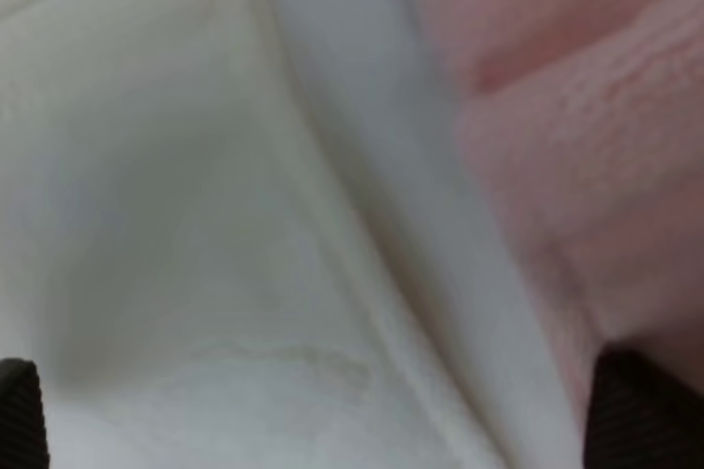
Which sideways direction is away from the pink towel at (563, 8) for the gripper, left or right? left
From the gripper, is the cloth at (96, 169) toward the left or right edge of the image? left
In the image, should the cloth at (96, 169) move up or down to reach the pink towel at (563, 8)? up
